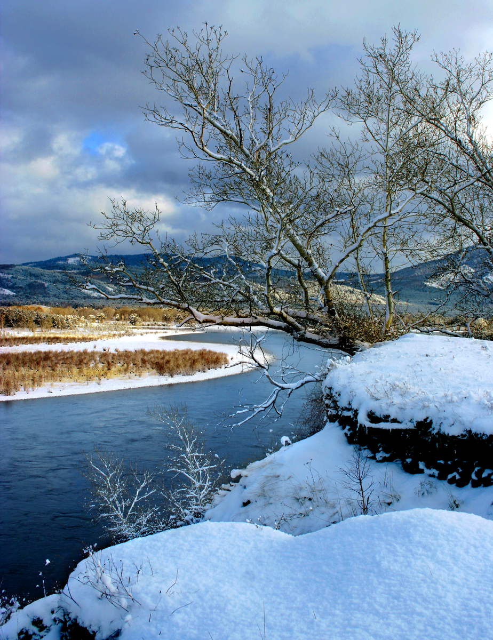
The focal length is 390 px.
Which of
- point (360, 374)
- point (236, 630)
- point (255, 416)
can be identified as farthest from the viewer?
point (255, 416)

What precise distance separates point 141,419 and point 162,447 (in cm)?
372

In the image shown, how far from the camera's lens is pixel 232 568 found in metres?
2.86

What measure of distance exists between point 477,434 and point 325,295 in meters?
5.26

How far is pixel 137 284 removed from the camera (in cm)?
793

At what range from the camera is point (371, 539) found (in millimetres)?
2742

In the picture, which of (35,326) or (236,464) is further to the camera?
(35,326)

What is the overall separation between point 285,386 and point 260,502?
9.23ft

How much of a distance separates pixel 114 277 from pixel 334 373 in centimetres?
473

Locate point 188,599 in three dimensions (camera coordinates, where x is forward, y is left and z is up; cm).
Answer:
(257, 39, -186)

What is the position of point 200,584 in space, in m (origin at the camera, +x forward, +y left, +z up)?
(2.70, 0.32, -1.85)

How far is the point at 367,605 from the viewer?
2176mm

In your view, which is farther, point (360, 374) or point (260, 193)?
point (260, 193)

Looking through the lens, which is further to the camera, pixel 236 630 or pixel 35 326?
pixel 35 326

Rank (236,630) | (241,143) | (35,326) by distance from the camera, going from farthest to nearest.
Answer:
1. (35,326)
2. (241,143)
3. (236,630)

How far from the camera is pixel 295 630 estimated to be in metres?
2.15

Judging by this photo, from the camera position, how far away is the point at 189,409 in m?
16.7

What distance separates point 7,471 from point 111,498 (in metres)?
4.47

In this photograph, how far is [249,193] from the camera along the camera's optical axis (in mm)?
8977

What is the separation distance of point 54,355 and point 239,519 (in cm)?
2572

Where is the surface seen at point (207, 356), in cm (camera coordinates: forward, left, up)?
(3020, 303, -282)

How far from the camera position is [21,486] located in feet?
33.2

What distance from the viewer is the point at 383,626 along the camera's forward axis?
201cm
